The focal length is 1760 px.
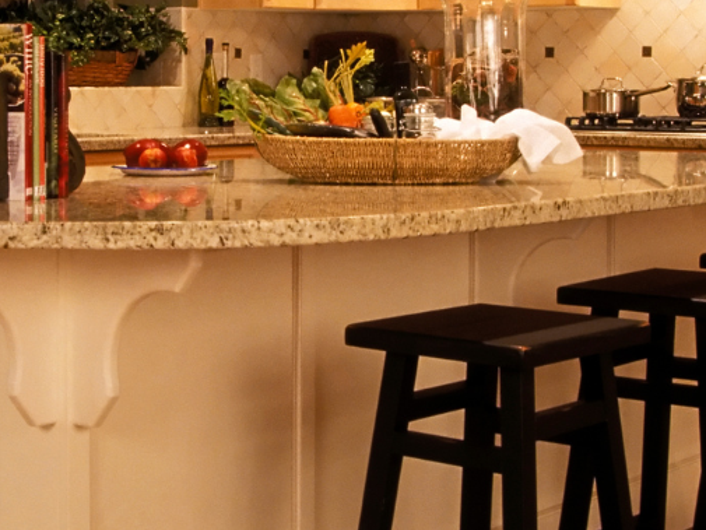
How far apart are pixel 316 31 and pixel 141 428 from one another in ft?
14.7

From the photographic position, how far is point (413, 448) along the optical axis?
8.29 feet

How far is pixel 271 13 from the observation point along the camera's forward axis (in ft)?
22.2

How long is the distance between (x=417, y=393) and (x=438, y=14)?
14.2 feet

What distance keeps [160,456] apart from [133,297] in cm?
38

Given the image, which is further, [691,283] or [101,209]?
[691,283]

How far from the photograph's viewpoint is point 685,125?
5.85 metres

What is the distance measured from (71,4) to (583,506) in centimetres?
400

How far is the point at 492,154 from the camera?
3.22 m

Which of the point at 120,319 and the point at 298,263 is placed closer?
the point at 120,319

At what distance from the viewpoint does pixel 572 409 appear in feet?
8.51

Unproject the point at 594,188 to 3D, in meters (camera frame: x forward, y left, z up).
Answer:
(3.14, -0.43, 0.14)

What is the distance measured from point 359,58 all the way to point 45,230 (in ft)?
4.62

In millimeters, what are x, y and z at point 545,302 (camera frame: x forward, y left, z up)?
(3559, -387, -75)

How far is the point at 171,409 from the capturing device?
2768 mm

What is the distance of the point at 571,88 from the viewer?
6.66m

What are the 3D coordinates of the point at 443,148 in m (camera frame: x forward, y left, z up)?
(3.16, -0.16, 0.21)

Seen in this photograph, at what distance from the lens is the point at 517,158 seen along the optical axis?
3.62 metres

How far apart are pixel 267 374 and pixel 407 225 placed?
0.53m

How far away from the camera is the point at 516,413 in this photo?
7.96 feet
